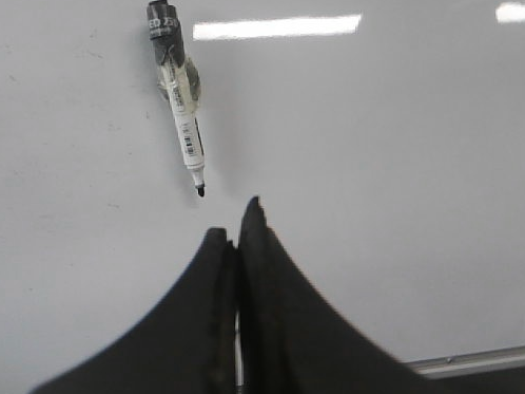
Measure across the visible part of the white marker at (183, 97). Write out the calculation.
True size ≈ 12.8 cm
Endpoints: (159, 0), (204, 181)
Size in pixels = √((204 - 159)² + (181 - 0)²) = 187 px
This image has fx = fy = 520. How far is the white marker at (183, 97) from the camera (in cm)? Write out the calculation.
Depth = focal length · true size / size in pixels = 520 · 12.8 / 187 = 35.6 cm
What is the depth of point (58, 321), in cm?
38.6
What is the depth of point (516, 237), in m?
0.430
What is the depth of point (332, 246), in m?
0.409
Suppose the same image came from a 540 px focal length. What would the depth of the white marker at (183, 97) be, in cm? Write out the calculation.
Depth = focal length · true size / size in pixels = 540 · 12.8 / 187 = 37.0 cm
